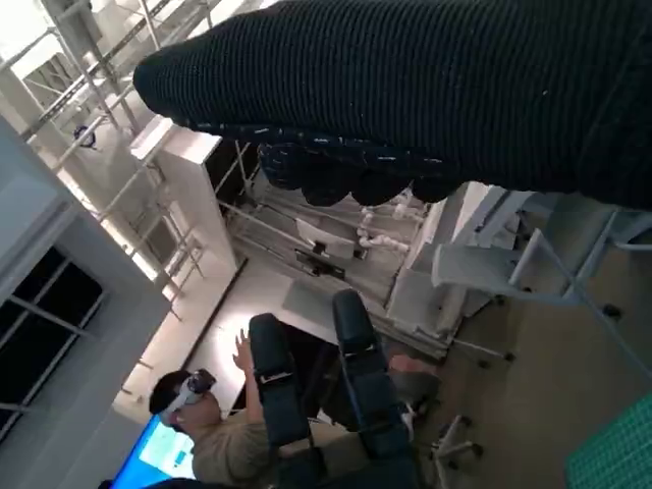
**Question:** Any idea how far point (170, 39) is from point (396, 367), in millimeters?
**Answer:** 3671 millimeters

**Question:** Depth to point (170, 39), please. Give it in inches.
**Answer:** 120.2 inches

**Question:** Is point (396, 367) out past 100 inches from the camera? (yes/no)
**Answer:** Yes

